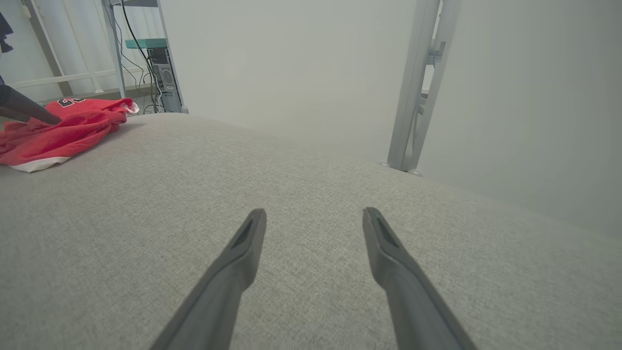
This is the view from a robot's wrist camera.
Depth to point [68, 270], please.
14.7 cm.

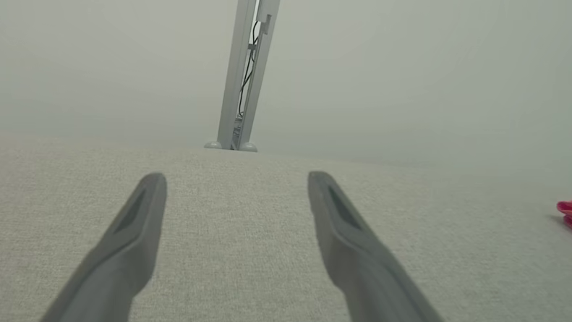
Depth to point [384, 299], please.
7.0 cm.

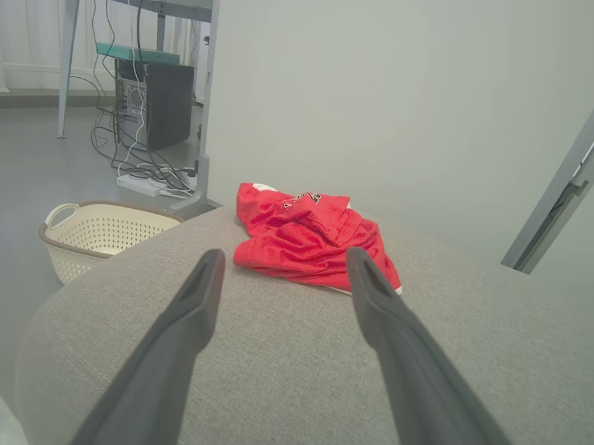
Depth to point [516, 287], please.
41.8 cm.

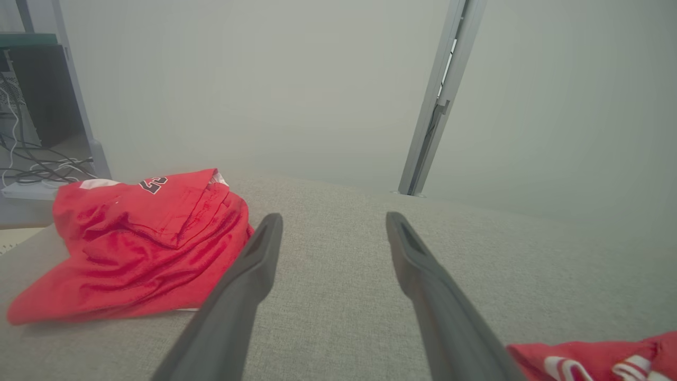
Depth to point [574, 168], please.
68.3 cm.

